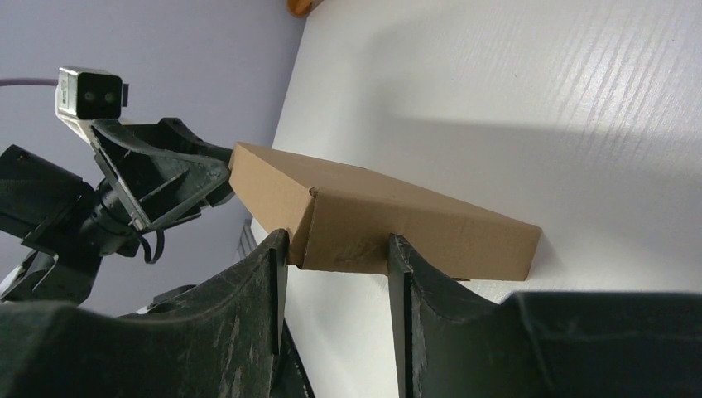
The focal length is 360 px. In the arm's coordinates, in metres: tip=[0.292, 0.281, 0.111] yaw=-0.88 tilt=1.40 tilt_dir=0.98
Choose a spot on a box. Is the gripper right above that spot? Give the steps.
Box: at (339, 205)
Where the gripper would land: (507, 266)
Offset right in the image ≈ 0.018 m, after correcting for the viewing angle (in raw pixels, the point is left of the landing spot)
Offset up in the image ≈ 0.009 m
Image right, in the arm's axes = (cos(yaw), sin(yaw)) = (cos(-0.88), sin(-0.88)) = (0.637, -0.771)
Image up, in the arm's axes = (-sin(yaw), cos(yaw)) = (0.771, 0.637)
Move = offset right × image right + offset up × image up = 0.018 × (0.637, -0.771) + 0.009 × (0.771, 0.637) = (0.018, -0.008) m
New position = tip + move = (0.292, 0.281) + (0.018, -0.008) = (0.310, 0.273) m
Length of the move = √(0.018² + (-0.008)²) = 0.01970 m
Lined up (within 0.02 m)? 0.01970 < 0.02, so yes
